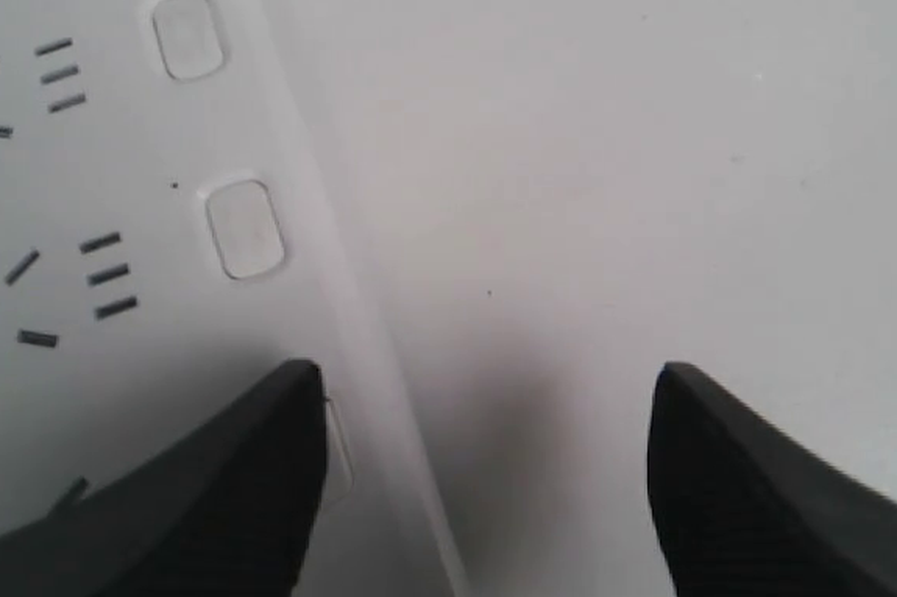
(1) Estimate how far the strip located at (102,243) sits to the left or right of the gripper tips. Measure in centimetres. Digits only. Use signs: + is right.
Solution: -6.8
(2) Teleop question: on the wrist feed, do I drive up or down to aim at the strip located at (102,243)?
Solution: up
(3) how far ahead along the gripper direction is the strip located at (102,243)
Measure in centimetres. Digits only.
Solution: 3.0
